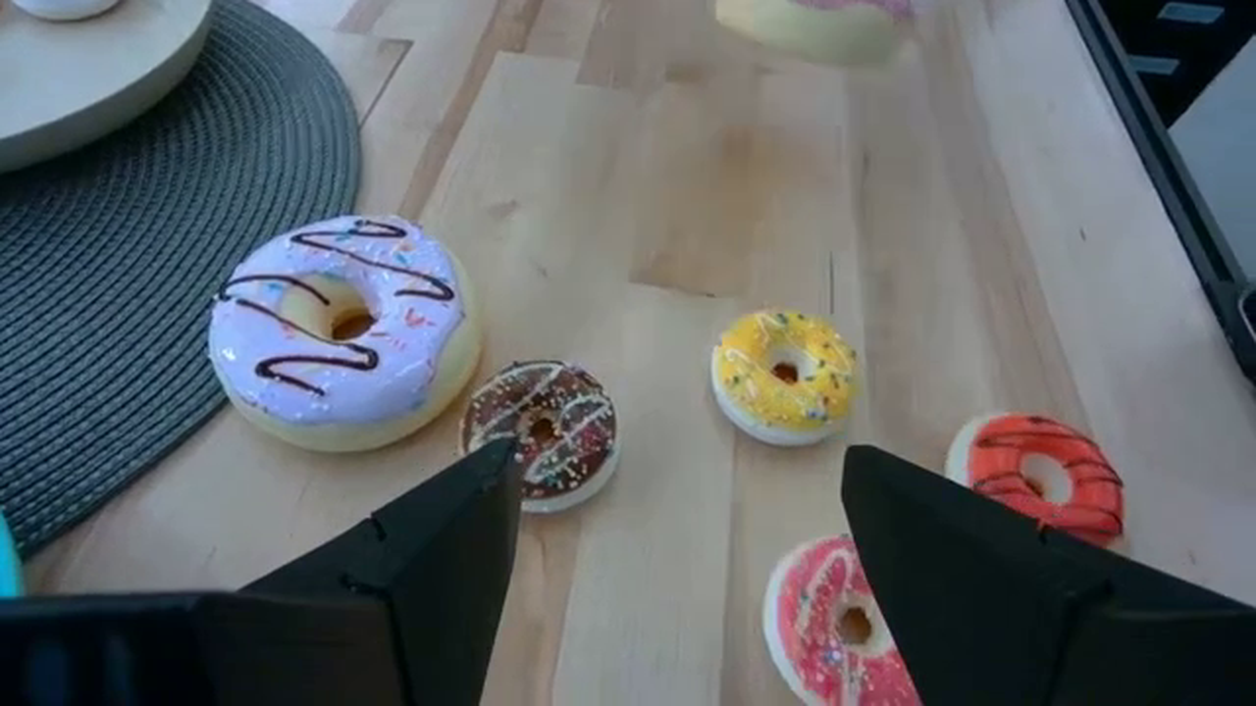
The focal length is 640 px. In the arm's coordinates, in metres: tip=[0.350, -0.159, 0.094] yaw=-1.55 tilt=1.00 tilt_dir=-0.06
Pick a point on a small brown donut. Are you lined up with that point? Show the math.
Small brown donut: pixel (550, 426)
Going straight down, the gripper lands at: (634, 611)
Offset right in the picture ≈ -0.027 m
Offset up in the picture ≈ 0.048 m
Picture right, in the arm's axes = (cos(yaw), sin(yaw)) = (cos(-1.55), sin(-1.55)) = (0.021, -1.000)
Picture up, in the arm's axes = (-sin(yaw), cos(yaw)) = (1.000, 0.021)
Move = offset right × picture right + offset up × picture up = -0.027 × (0.021, -1.000) + 0.048 × (1.000, 0.021) = (0.047, 0.028) m
New position = tip + move = (0.350, -0.159) + (0.047, 0.028) = (0.397, -0.131) m
Length of the move = √(0.047² + 0.028²) = 0.055 m
Lined up (within 0.02 m)? 0.055 ≥ 0.02, so no
